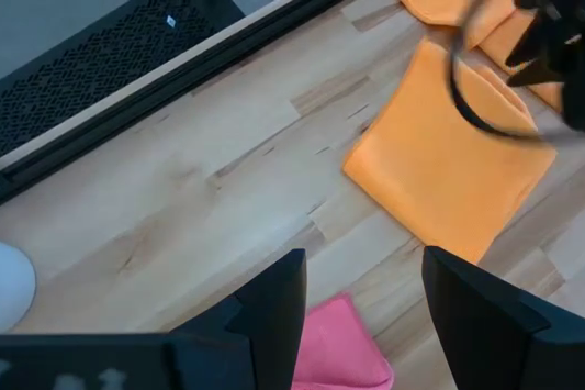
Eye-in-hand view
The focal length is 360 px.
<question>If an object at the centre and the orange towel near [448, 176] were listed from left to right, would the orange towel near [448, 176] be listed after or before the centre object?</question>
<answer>after</answer>
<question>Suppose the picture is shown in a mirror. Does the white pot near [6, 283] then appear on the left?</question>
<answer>no</answer>
